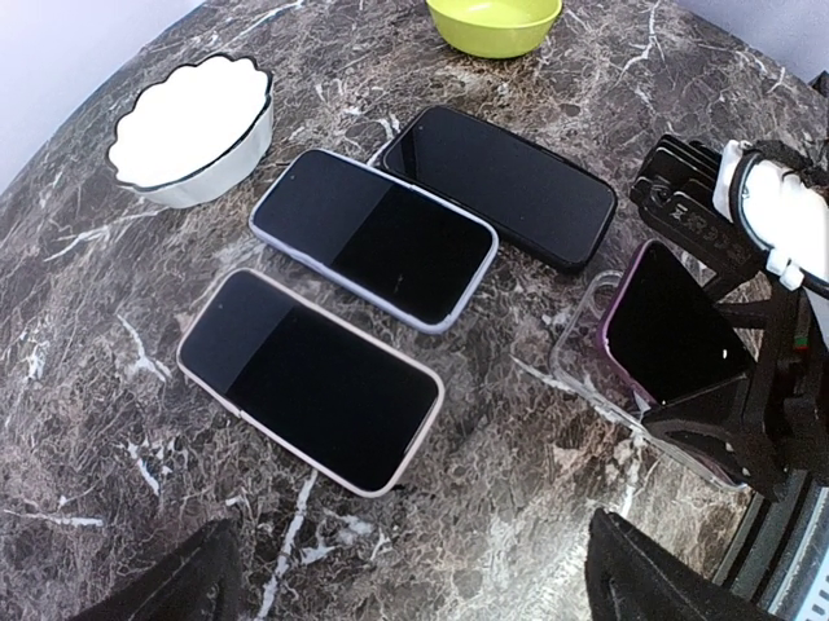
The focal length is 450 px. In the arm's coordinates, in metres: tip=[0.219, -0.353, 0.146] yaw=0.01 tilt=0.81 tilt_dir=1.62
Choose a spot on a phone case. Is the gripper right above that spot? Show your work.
Phone case: at (228, 406)
Where the gripper would land: (425, 513)
Error right in the image ≈ -0.106 m
Error up in the image ≈ 0.055 m
Image right, in the arm's axes = (cos(yaw), sin(yaw)) = (cos(0.01), sin(0.01)) = (1.000, 0.010)
Image up, in the arm's axes = (-sin(yaw), cos(yaw)) = (-0.010, 1.000)
Move = error right × image right + error up × image up = -0.106 × (1.000, 0.010) + 0.055 × (-0.010, 1.000) = (-0.107, 0.054) m
New position = tip + move = (0.219, -0.353) + (-0.107, 0.054) = (0.112, -0.299) m
Distance to move = √((-0.107)² + 0.054²) = 0.120 m
Lined up (within 0.02 m)? 0.120 ≥ 0.02, so no
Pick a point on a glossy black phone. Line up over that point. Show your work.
Glossy black phone: at (551, 207)
Where the gripper would land: (425, 513)
Error right in the image ≈ 0.084 m
Error up in the image ≈ 0.174 m
Image right, in the arm's axes = (cos(yaw), sin(yaw)) = (cos(0.01), sin(0.01)) = (1.000, 0.010)
Image up, in the arm's axes = (-sin(yaw), cos(yaw)) = (-0.010, 1.000)
Move = error right × image right + error up × image up = 0.084 × (1.000, 0.010) + 0.174 × (-0.010, 1.000) = (0.082, 0.175) m
New position = tip + move = (0.219, -0.353) + (0.082, 0.175) = (0.301, -0.178) m
Distance to move = √(0.082² + 0.175²) = 0.193 m
Lined up to begin with (within 0.02 m)? 0.193 ≥ 0.02, so no
